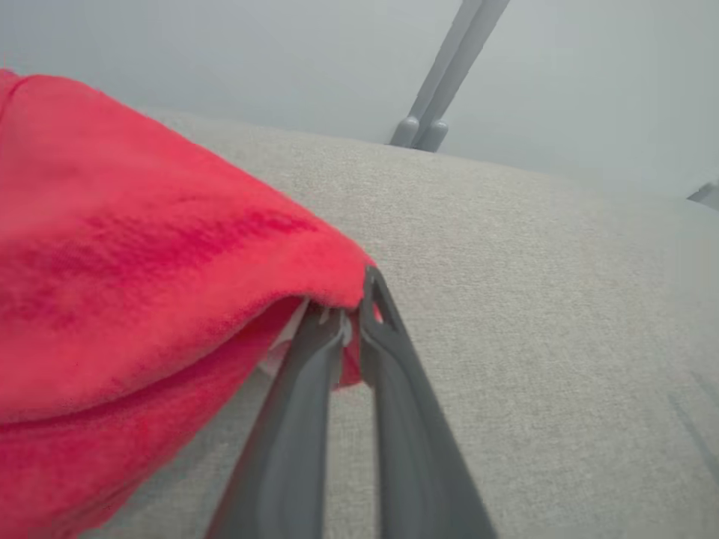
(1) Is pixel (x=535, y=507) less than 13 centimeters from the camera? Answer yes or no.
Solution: no
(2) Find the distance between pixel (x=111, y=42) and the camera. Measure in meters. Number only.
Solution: 0.450
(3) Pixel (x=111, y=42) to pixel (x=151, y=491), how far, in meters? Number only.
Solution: 0.560
